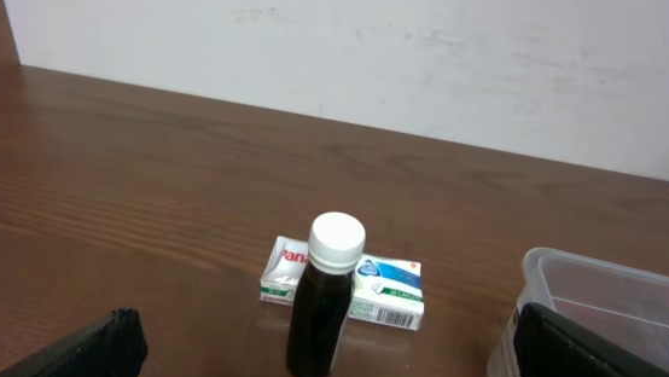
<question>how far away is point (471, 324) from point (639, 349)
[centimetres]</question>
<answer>10.6</answer>
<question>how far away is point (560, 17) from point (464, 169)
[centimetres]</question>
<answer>23.0</answer>
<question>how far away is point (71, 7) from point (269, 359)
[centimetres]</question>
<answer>61.1</answer>
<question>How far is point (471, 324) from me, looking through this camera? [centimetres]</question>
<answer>31.6</answer>
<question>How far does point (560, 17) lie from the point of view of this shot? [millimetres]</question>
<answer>515</answer>
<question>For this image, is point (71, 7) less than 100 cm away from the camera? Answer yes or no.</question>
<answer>Yes.</answer>
